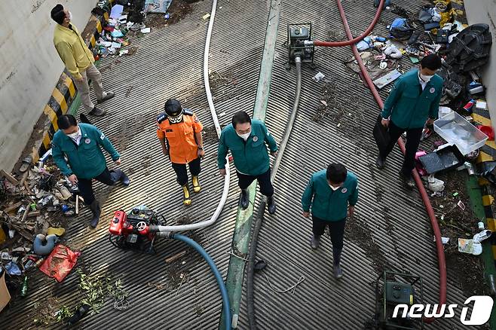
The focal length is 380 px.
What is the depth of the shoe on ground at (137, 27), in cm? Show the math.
Edge pixels: (129, 27), (145, 25)
True size ≈ 31.9 cm
Apparent size = √((145 − 129)² + (27 − 25)²) = 16 px
Distance from the camera = focal length × true size ÷ apparent size = 380 × 31.9 ÷ 16 = 757.6 cm
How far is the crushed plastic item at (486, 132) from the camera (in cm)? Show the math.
Edge pixels: (479, 124), (493, 140)
True size ≈ 30.1 cm
Apparent size = √((493 − 479)² + (140 − 124)²) = 21 px
Distance from the camera = focal length × true size ÷ apparent size = 380 × 30.1 ÷ 21 = 544.7 cm
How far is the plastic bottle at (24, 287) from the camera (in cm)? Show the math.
Edge pixels: (26, 276), (22, 296)
True size ≈ 24.9 cm
Apparent size = √((26 − 22)² + (296 − 276)²) = 20 px
Distance from the camera = focal length × true size ÷ apparent size = 380 × 24.9 ÷ 20 = 473.1 cm
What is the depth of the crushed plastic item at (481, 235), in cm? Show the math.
Edge pixels: (474, 240), (491, 231)
True size ≈ 23.4 cm
Apparent size = √((491 − 474)² + (240 − 231)²) = 19 px
Distance from the camera = focal length × true size ÷ apparent size = 380 × 23.4 ÷ 19 = 468.0 cm
